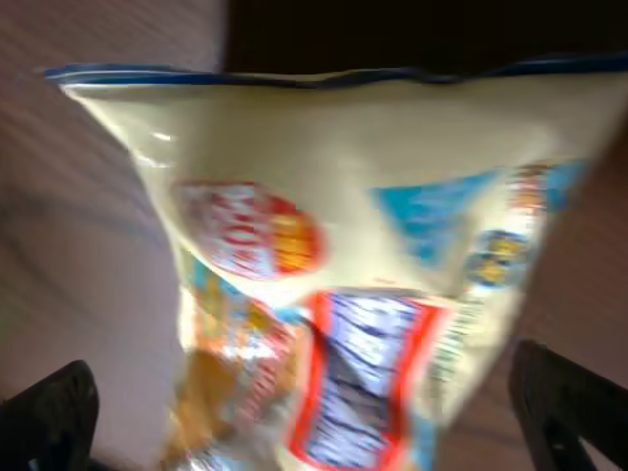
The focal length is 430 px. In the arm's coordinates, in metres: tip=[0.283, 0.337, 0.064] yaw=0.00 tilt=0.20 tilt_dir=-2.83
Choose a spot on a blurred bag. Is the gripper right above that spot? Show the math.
Blurred bag: pixel (361, 236)
Going straight down, the gripper lands at: (320, 273)
Error right in the picture ≈ 0.012 m
Error up in the picture ≈ 0.014 m
Picture right, in the arm's axes = (cos(yaw), sin(yaw)) = (cos(0.00), sin(0.00)) = (1.000, 0.000)
Picture up, in the arm's axes = (-sin(yaw), cos(yaw)) = (0.000, 1.000)
Move = error right · picture right + error up · picture up = 0.012 · (1.000, 0.000) + 0.014 · (0.000, 1.000) = (0.012, 0.014) m
Goal = tip + move = (0.283, 0.337) + (0.012, 0.014) = (0.295, 0.351) m
Distance to move = √(0.012² + 0.014²) = 0.018 m
Lined up (within 0.02 m)? 0.018 < 0.02, so yes
